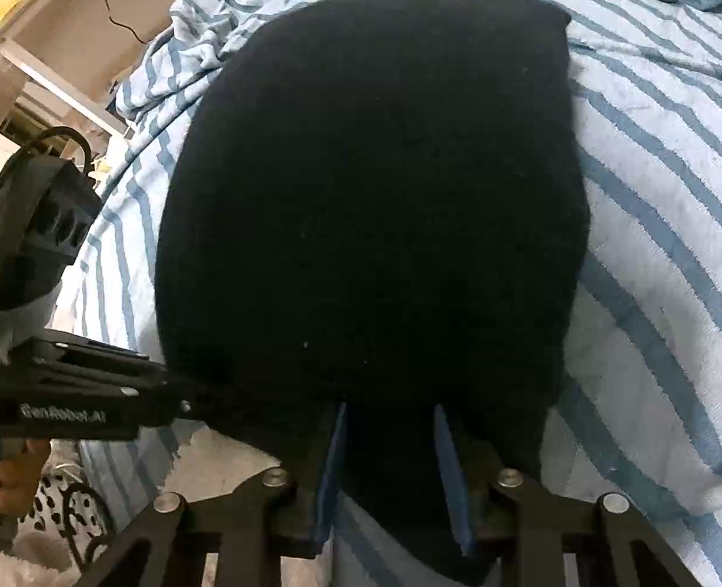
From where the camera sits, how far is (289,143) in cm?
13.3

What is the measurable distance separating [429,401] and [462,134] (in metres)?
0.100

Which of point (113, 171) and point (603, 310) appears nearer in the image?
point (603, 310)

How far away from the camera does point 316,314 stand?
0.132m

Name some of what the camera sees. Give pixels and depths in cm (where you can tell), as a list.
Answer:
- blue-and-white striped cloth [706,256]
- dark navy garment [372,186]: 12.7 cm

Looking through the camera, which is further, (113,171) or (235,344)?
(113,171)

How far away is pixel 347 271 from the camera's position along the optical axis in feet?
0.423

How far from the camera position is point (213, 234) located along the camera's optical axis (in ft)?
0.462

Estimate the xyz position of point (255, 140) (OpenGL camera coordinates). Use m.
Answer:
(-0.044, 0.063, -0.136)

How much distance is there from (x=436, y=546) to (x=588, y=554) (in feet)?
0.291

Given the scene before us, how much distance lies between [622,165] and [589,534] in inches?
6.42

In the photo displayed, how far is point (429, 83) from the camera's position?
12.7cm

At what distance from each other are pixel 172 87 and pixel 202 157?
0.294 metres

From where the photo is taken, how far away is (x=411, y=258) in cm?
12.4

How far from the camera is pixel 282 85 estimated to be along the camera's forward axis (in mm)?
136

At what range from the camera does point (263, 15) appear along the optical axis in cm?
31.2

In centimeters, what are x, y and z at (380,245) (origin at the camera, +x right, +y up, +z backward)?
(0.7, 1.7, -12.6)

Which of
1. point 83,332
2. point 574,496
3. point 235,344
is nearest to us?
point 574,496
